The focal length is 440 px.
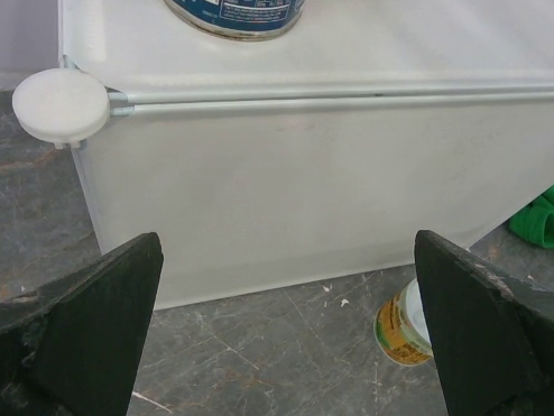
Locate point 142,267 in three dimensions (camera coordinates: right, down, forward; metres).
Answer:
(-0.040, 0.017, 0.132)

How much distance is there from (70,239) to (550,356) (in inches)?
18.85

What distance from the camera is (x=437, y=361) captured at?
0.414 feet

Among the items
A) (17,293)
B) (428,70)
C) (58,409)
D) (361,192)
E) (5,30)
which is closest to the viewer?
(58,409)

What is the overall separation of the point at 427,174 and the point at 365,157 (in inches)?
2.86

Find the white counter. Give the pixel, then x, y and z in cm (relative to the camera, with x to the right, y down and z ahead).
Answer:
(465, 39), at (12.3, -11.0, 27.5)

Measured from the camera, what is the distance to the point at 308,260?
0.430 meters

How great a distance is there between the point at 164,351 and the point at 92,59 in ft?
1.036

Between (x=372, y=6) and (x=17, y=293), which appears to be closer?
(x=372, y=6)

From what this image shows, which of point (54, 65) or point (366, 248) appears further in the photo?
point (54, 65)

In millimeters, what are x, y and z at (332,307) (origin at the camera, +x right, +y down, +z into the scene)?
(62, 111, 492)

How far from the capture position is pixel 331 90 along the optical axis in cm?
22.0

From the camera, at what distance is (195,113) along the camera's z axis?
0.668 feet

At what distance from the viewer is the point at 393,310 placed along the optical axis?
448 millimetres

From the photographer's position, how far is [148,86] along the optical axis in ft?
0.644

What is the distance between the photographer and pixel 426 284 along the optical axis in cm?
13.4

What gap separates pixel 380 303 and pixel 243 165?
1.048ft

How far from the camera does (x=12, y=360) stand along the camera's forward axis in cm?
7.2
